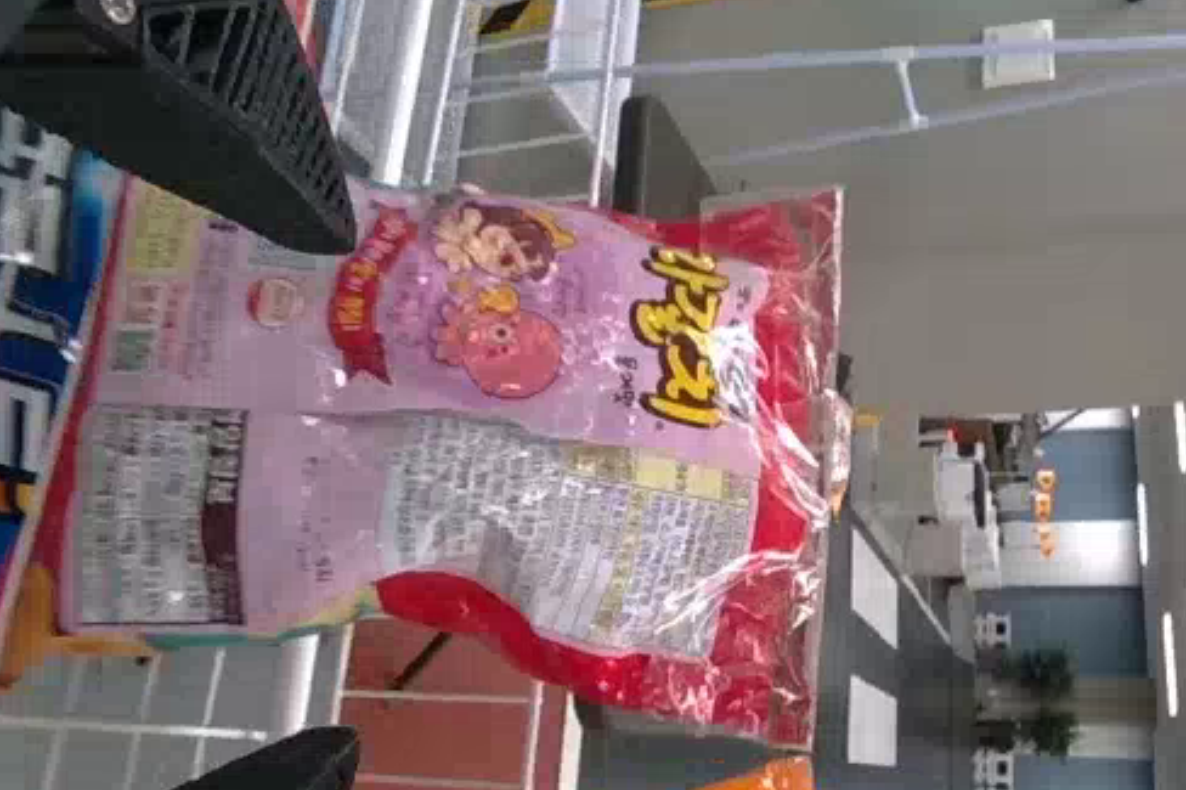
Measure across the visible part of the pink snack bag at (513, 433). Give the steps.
True size ≈ 20.9 cm
Edge pixels: (81, 378), (843, 475)
Size in pixels = sqrt((843 - 81)^2 + (475 - 378)^2) = 768 px
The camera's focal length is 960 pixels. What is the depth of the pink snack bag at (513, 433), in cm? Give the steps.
Depth = focal length * true size / size in pixels = 960 * 20.9 / 768 = 26.1 cm
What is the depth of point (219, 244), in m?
0.25
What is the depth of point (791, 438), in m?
0.29
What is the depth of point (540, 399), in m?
0.25
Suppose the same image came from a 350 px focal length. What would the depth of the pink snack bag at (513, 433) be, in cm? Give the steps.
Depth = focal length * true size / size in pixels = 350 * 20.9 / 768 = 9.5 cm
